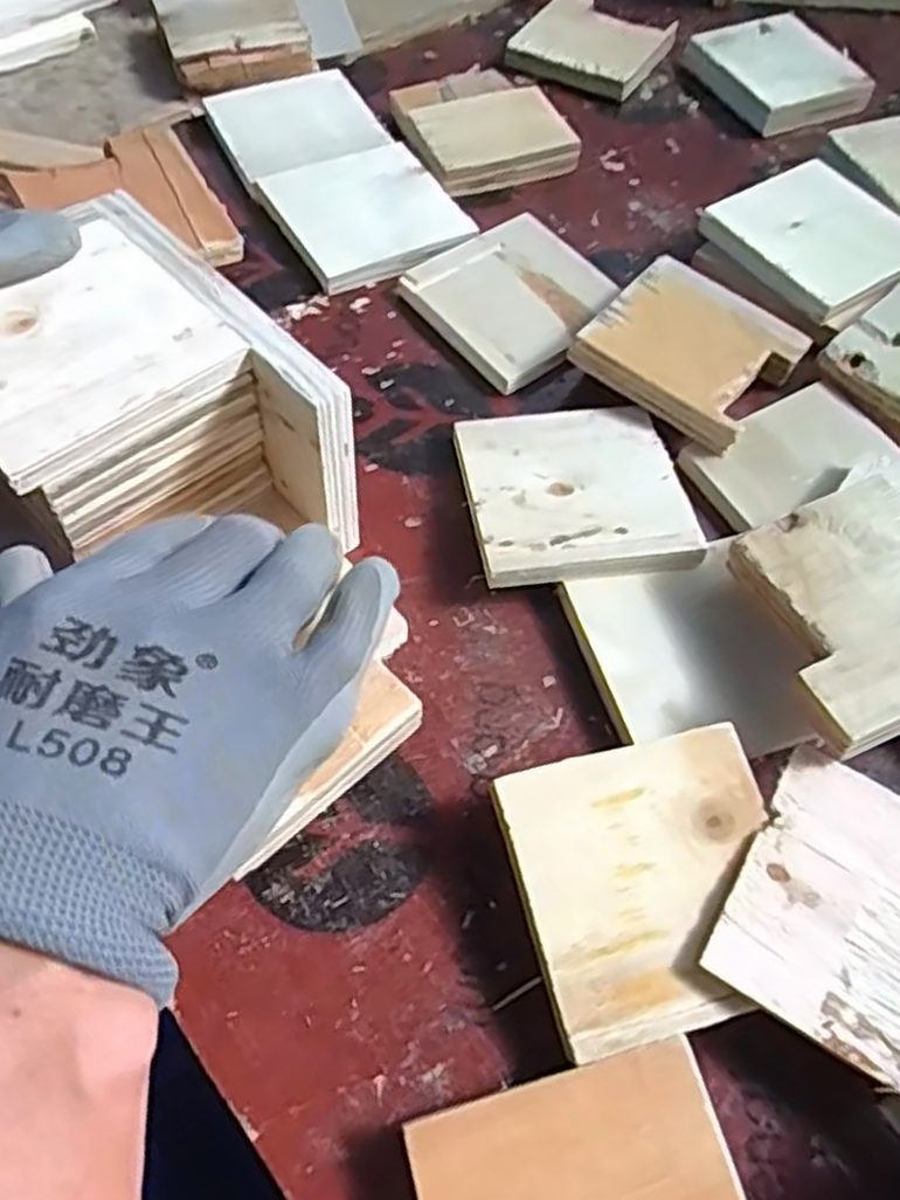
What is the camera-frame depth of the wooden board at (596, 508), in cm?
37.6
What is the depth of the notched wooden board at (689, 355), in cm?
41.5
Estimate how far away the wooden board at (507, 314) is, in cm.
45.1
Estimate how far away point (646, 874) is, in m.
0.280
